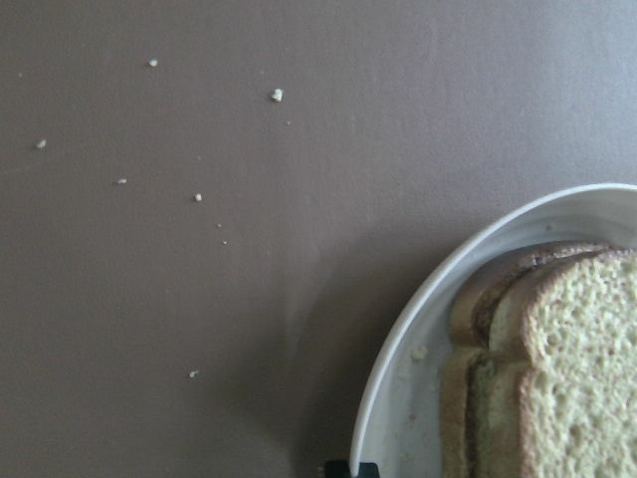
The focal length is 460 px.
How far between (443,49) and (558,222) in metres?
0.081

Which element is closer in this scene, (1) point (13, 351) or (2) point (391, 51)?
(1) point (13, 351)

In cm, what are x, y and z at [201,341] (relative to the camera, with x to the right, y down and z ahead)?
(-3.9, 3.3, 15.2)

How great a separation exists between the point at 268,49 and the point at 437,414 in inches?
5.50

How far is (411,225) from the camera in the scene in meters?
0.172

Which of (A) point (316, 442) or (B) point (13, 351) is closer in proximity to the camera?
(B) point (13, 351)

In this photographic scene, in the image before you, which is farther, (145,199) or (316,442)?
(316,442)

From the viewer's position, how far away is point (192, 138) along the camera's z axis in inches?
5.83

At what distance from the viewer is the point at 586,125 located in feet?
0.636

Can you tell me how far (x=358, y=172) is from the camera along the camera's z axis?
0.541 feet

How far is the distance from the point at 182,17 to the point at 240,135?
1.58 inches

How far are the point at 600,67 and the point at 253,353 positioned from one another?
0.603 ft

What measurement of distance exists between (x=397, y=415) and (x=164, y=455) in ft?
0.260

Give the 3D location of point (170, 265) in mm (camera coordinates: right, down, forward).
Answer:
(-47, 8, 148)

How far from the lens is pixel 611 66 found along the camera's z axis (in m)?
0.196

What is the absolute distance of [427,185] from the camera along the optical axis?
17.3cm

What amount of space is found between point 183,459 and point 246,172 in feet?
0.318

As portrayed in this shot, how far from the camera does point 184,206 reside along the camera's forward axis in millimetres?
148

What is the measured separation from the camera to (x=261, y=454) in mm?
160

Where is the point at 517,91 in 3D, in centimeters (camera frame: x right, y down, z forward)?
(7.8, -6.0, 18.3)

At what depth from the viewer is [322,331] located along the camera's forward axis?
164 millimetres
